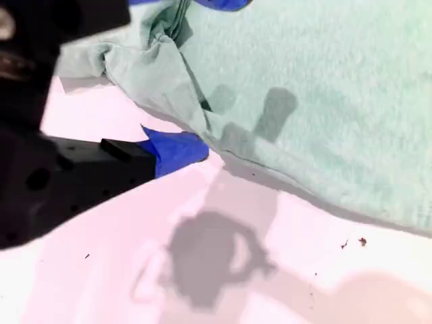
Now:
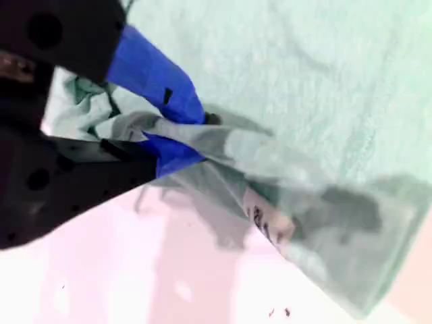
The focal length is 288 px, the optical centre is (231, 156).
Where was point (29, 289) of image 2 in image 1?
[5, 294]
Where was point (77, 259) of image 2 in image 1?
[89, 245]
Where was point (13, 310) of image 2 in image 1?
out of view
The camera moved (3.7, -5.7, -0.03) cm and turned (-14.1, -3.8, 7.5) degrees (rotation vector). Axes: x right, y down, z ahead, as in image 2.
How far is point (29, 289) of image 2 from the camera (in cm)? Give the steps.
Match in image 1: (5, 294)
Lens distortion: too large to triangulate
Estimated depth ≈ 28.1 cm
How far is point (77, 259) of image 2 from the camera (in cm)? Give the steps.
Match in image 1: (89, 245)
Lens distortion: too large to triangulate
Estimated depth ≈ 21.6 cm
